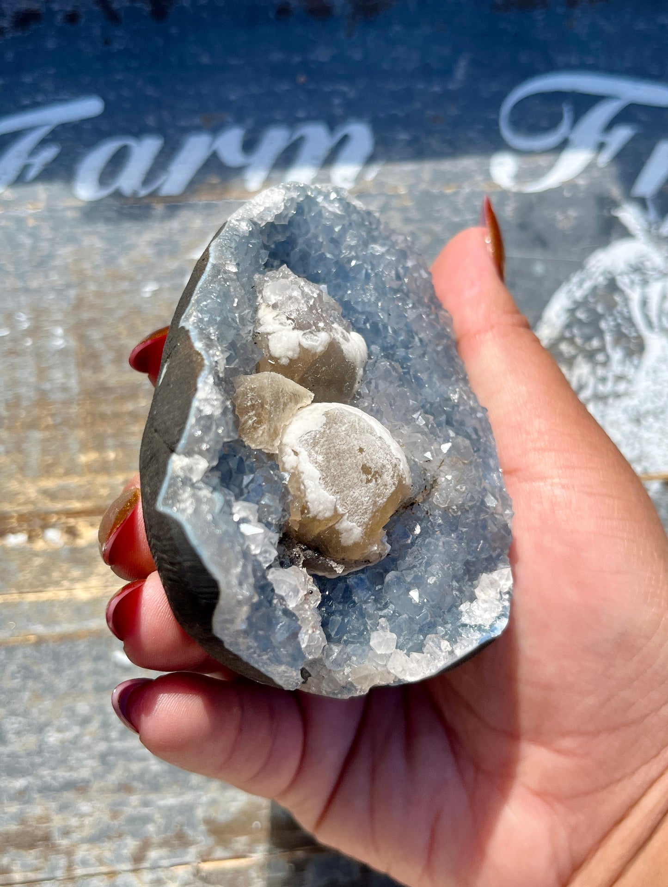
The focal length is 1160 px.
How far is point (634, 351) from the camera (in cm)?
31.8
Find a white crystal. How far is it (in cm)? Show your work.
Position in the image: (342, 480)
Edge pixels: (327, 404), (358, 561)
Size in pixels = sqrt((358 - 327)**2 + (561 - 404)**2) = 160 px
True size ~ 2.9 cm
Distance from the camera = focal length * true size / size in pixels = 1160 * 2.9 / 160 = 21.0 cm
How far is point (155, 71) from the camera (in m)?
0.326
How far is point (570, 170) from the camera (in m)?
0.335
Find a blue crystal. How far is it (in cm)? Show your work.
Position in the image: (399, 394)
Edge pixels: (293, 185), (385, 681)
Size in pixels = sqrt((385 - 293)**2 + (681 - 185)**2) = 504 px
True size ~ 9.3 cm
Distance from the camera = focal length * true size / size in pixels = 1160 * 9.3 / 504 = 21.4 cm
